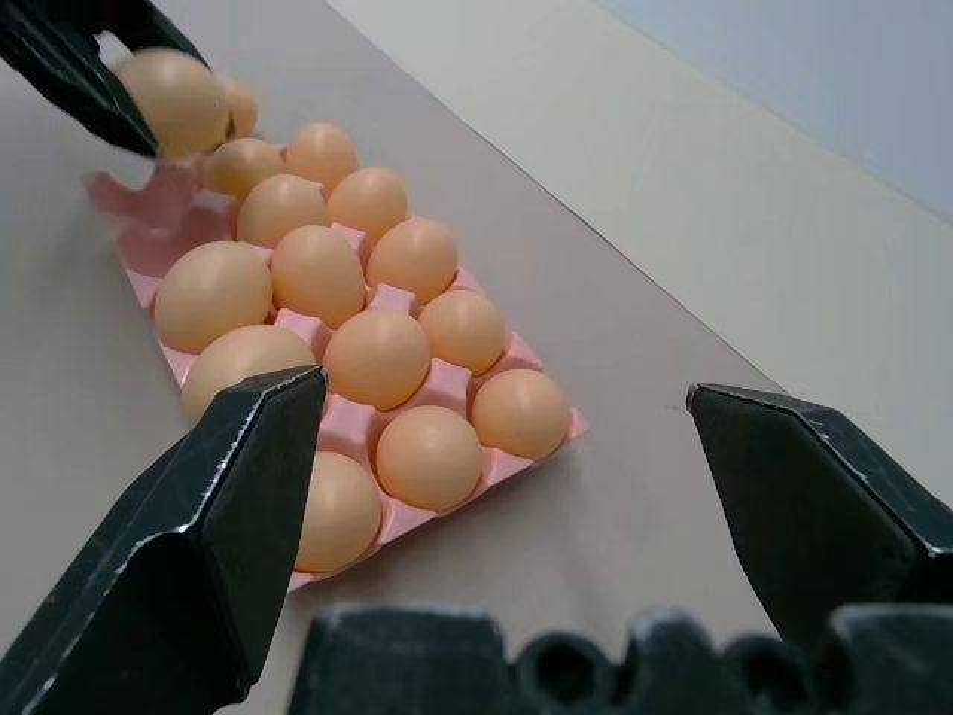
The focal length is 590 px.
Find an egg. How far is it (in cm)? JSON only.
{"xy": [428, 458], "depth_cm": 20.4}
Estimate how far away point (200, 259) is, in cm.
22.7
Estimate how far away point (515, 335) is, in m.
0.271
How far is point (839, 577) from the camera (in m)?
0.066
